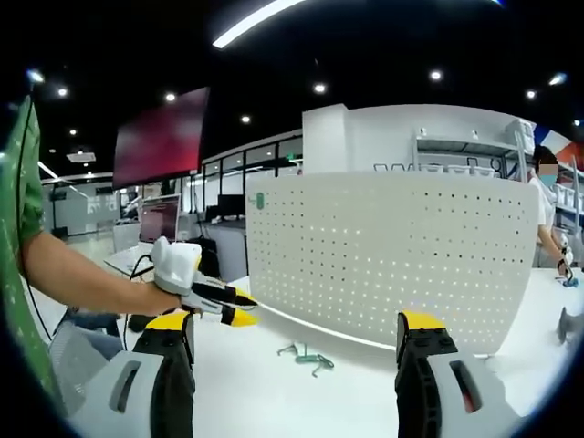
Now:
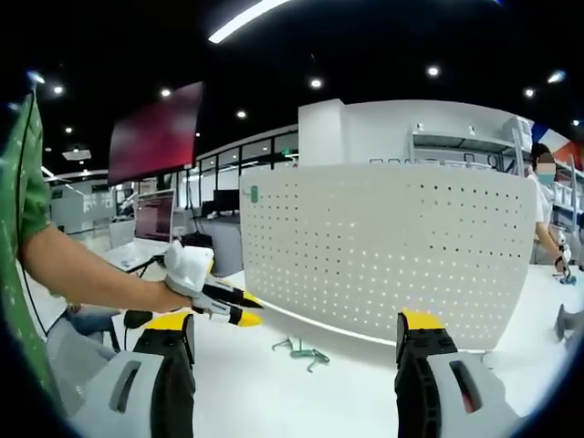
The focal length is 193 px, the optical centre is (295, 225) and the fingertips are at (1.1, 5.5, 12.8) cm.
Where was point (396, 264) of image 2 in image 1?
[400, 270]
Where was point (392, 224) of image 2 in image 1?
[397, 232]
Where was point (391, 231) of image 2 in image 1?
[396, 238]
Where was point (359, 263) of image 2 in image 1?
[364, 269]
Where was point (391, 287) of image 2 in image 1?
[395, 293]
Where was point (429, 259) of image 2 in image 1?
[432, 265]
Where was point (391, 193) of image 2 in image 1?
[396, 201]
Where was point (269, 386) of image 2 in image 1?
[274, 391]
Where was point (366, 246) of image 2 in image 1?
[371, 253]
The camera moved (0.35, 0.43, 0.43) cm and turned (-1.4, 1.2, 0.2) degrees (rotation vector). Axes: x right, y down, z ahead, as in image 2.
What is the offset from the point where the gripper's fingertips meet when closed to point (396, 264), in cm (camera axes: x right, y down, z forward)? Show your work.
In image 1: (400, 270)
Lens distortion: too large to triangulate
Estimated depth ≈ 31.3 cm
Right of the camera ≈ 18.5 cm
Down from the camera ≈ 7.0 cm
From the fingertips = (right, down, depth) − fingertips = (18.5, 7.0, 31.3) − (1.1, 5.5, 12.8) = (17.4, 1.5, 18.5) cm
Between the fingers? no
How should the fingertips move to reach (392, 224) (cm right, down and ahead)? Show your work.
In image 1: (397, 232)
Lens distortion: small
Without the rotation = (397, 232) rotated by (1.4, -1.2, -0.2) degrees = (392, 227)
Parallax in y = 227 − 224 = 3 px, too small to triangulate
Estimated depth ≈ 31.0 cm
Right of the camera ≈ 17.2 cm
Down from the camera ≈ -0.2 cm
From the fingertips = (right, down, depth) − fingertips = (17.2, -0.2, 31.0) − (1.1, 5.5, 12.8) = (16.1, -5.7, 18.2) cm
Between the fingers? no
